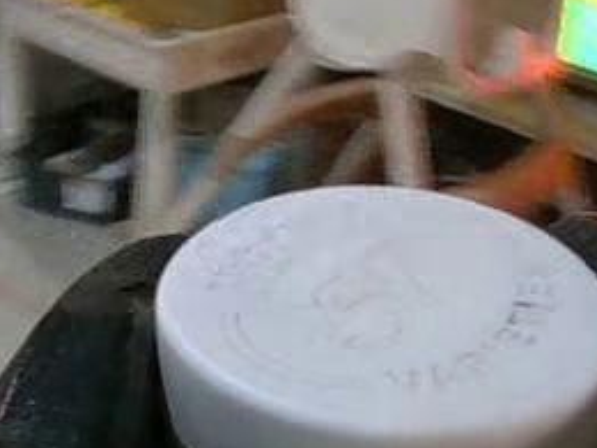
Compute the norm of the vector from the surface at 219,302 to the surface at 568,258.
3.0 cm

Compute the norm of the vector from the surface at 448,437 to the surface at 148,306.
2.9 cm

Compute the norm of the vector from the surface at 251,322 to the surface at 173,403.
0.8 cm

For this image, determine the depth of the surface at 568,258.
7.9 cm

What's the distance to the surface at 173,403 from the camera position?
7.0 cm

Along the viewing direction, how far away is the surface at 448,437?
6.0 cm

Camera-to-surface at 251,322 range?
7.0 cm

